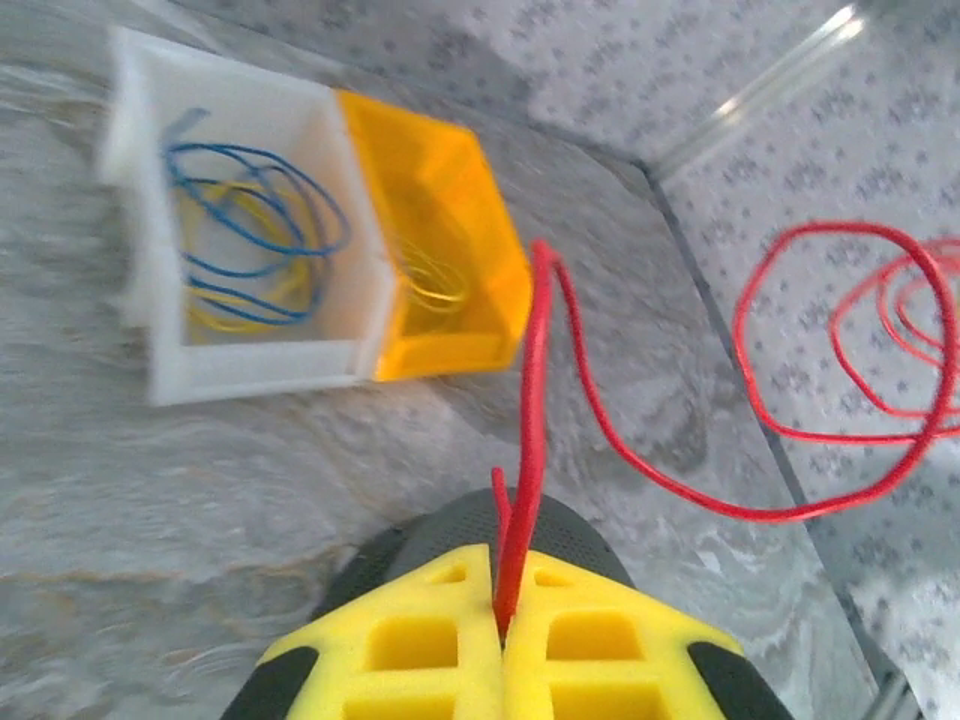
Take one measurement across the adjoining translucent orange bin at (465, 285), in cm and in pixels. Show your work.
True size ≈ 18.3 cm
Edge pixels: (426, 117), (458, 372)
Size in pixels = √((458 - 426)² + (372 - 117)²) = 257 px
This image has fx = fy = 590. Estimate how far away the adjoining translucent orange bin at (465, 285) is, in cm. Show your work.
Depth = focal length · true size / size in pixels = 590 · 18.3 / 257 = 42.0 cm
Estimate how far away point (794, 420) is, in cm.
77.9
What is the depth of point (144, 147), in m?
0.267
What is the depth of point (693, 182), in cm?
87.1
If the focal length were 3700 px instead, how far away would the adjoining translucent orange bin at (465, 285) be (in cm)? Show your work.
Depth = focal length · true size / size in pixels = 3700 · 18.3 / 257 = 263.5 cm
